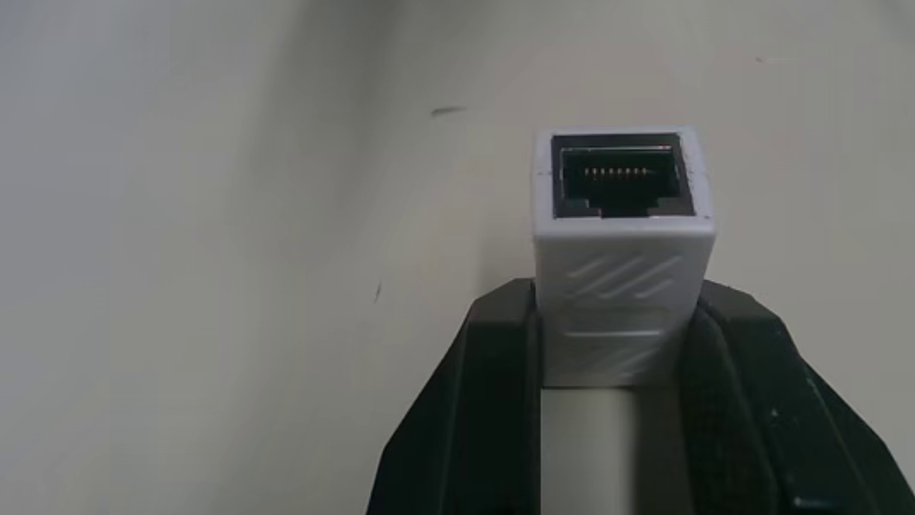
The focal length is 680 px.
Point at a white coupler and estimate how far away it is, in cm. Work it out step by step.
Position in the image: (622, 275)
Opposite edges: (536, 260), (710, 255)
Size in the image = √((710 − 536)² + (260 − 255)²) = 174 px
True size ≈ 2.0 cm
Depth = focal length × true size / size in the image = 680 × 2.0 / 174 = 7.8 cm
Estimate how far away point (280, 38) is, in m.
0.173
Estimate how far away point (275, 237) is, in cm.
12.9
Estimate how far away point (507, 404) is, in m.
0.067
